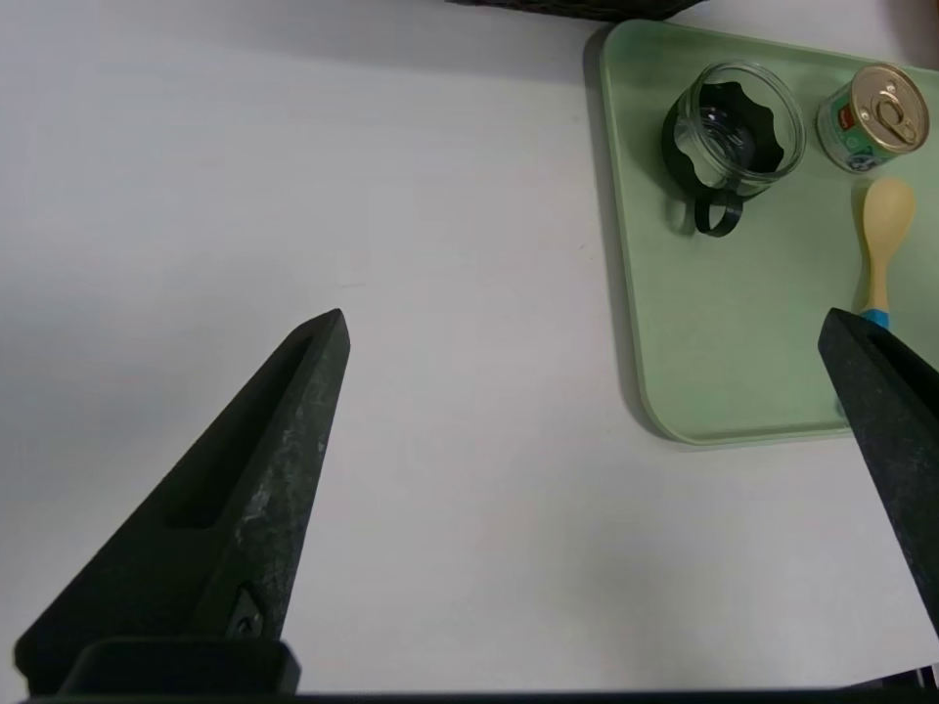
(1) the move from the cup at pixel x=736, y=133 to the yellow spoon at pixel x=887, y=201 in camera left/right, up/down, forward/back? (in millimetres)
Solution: right 119 mm; down 32 mm; forward 44 mm
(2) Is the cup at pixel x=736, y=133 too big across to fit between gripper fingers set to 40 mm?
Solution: yes
